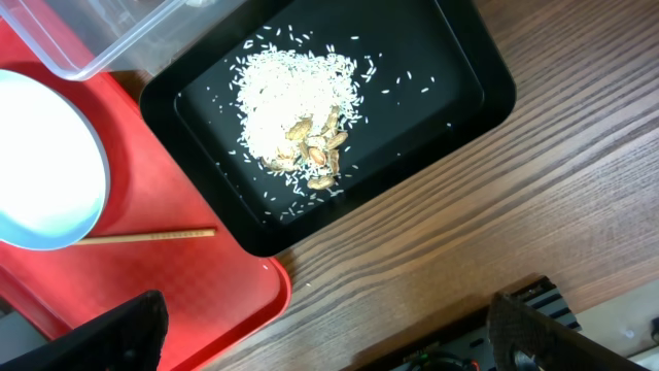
**Question:** Which way is the red serving tray at pixel (224, 288) from the gripper, left or right?
A: left
B: right
**Answer:** A: left

**Question:** How far ahead, along the approach direction, is the red serving tray at pixel (224, 288) from the gripper fingers?
A: 18.8in
B: 8.7in
C: 4.0in
**Answer:** B: 8.7in

**Question:** to get to the black tray at pixel (428, 36), which way does the gripper go and how far on each axis
A: 3.4in left / 2.7in down / 9.4in forward
B: 3.4in right / 2.7in down / 9.4in forward
C: 3.4in left / 2.7in up / 9.4in forward
D: 3.4in right / 2.7in up / 9.4in forward
**Answer:** D: 3.4in right / 2.7in up / 9.4in forward

